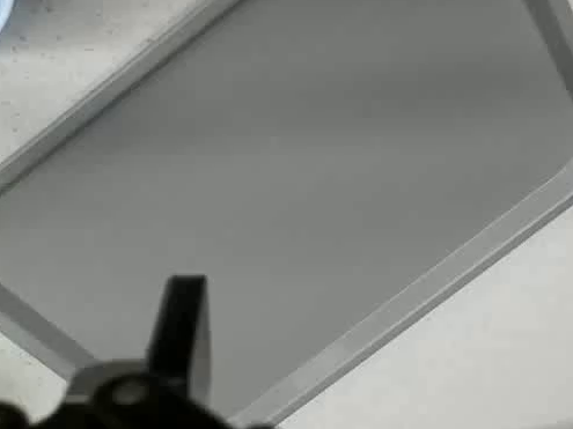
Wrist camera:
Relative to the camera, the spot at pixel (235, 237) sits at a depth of 573 millimeters.
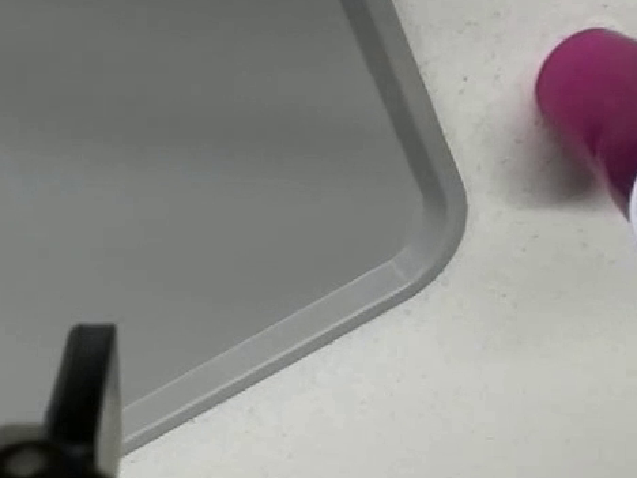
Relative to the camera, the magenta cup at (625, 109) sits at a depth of 485 millimeters.
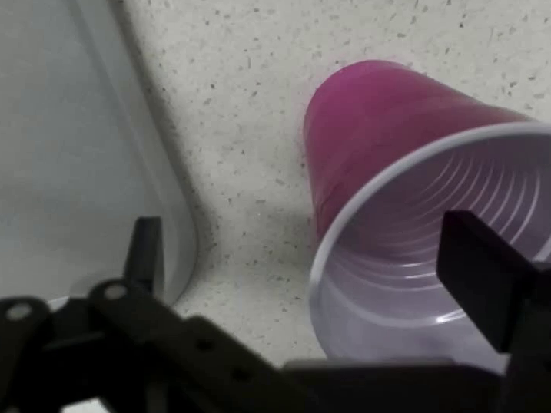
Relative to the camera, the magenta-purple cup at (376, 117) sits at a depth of 170 millimeters.
